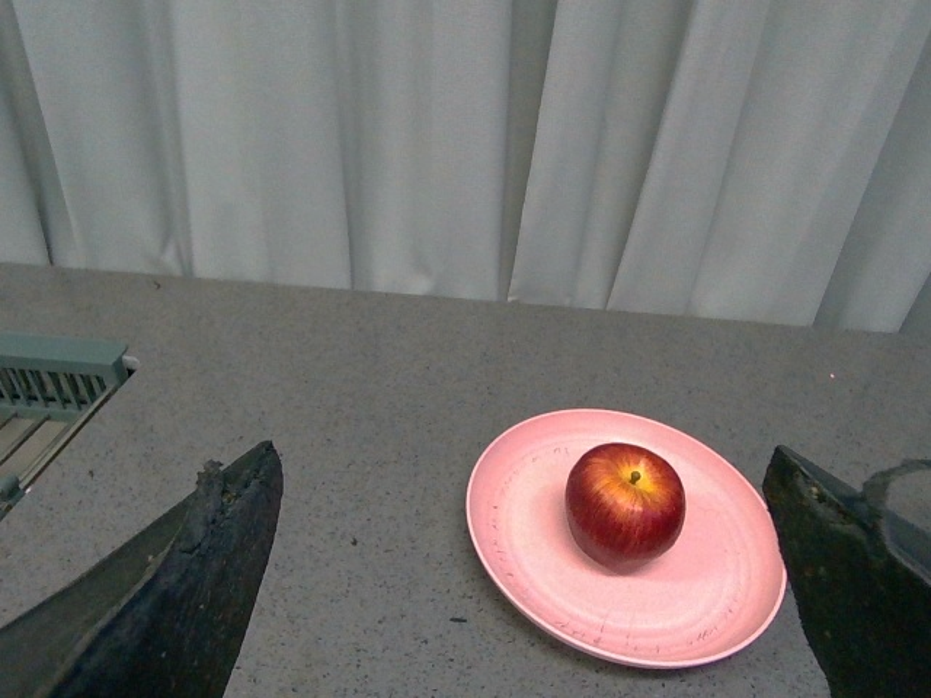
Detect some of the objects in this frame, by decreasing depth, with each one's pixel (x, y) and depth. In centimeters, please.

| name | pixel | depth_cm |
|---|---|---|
| white curtain | [761, 160] | 62.8 |
| green plastic crate | [50, 387] | 58.7 |
| pink plate | [722, 585] | 39.6 |
| red apple | [626, 502] | 36.9 |

